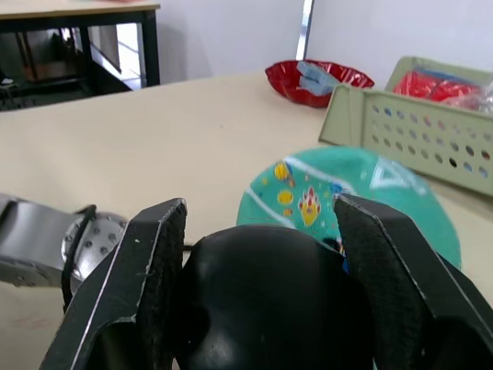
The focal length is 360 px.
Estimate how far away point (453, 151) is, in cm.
47.3
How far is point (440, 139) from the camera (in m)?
0.479
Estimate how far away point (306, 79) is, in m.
0.815
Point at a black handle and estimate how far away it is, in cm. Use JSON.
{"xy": [265, 323], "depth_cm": 6.9}
